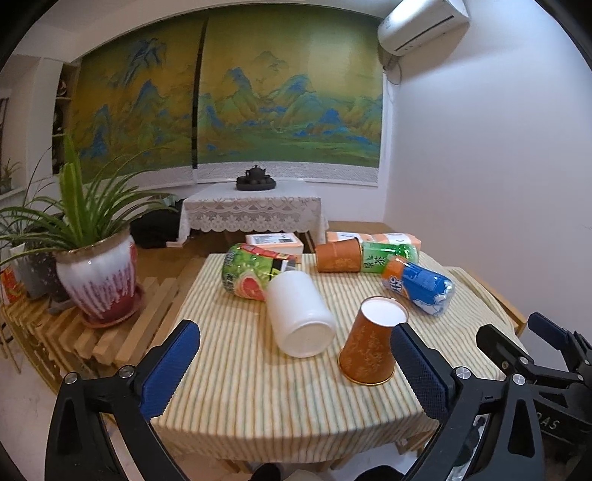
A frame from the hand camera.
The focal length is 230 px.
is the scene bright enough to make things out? Yes, the room is brightly and evenly lit.
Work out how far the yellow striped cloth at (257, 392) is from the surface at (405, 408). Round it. About 16 centimeters
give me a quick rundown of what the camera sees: A gripper faces a round table with a striped cloth holding bottles, brown cups, a white container and some boxes, with potted plants on the left and landscape-painted blinds behind.
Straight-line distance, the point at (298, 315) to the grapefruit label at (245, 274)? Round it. About 12 centimeters
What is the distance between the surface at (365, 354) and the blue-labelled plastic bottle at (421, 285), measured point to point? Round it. About 18 centimeters
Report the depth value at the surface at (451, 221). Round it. About 109 centimeters
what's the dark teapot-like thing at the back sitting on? It's on a table covered with a white lace cloth.
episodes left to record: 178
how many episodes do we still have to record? 178 episodes
